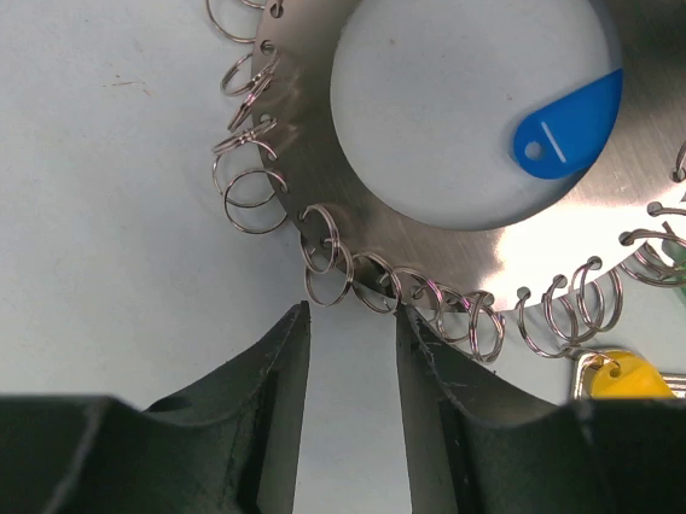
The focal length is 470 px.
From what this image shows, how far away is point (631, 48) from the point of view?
0.137 meters

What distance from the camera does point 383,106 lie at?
0.499 feet

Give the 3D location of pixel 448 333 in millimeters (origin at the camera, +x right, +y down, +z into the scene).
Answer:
(36, 26, 160)

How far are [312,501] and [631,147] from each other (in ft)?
0.545

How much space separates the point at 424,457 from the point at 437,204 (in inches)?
3.22

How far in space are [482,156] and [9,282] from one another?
18.2 cm

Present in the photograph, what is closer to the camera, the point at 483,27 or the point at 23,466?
the point at 23,466

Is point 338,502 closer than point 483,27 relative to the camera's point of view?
No

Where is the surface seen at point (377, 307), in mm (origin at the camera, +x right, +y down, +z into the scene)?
(12, 17, 163)

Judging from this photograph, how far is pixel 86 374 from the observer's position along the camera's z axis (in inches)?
7.30

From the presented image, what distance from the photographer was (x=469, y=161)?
15.1 cm

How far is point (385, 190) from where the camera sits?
156mm

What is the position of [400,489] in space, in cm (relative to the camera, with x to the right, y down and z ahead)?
(2.1, 8.6, 17.3)

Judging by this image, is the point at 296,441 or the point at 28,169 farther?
the point at 28,169

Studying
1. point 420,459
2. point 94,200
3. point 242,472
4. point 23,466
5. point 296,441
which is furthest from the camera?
point 94,200

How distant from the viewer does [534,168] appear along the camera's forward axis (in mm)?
145

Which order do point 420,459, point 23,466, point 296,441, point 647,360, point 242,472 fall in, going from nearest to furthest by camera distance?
point 23,466 → point 242,472 → point 420,459 → point 296,441 → point 647,360

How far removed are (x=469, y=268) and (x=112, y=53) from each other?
0.142m

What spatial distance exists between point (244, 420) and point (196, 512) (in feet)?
0.048

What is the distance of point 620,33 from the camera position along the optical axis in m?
0.137

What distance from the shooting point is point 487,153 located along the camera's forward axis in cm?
14.9

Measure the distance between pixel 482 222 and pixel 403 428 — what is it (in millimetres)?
77

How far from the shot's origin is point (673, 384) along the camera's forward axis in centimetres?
15.2
